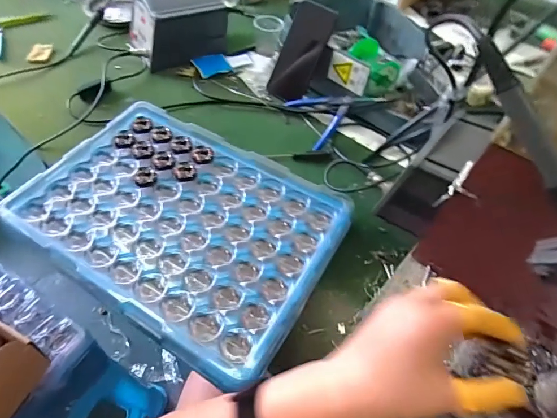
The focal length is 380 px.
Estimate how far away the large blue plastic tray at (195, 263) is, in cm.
48.7
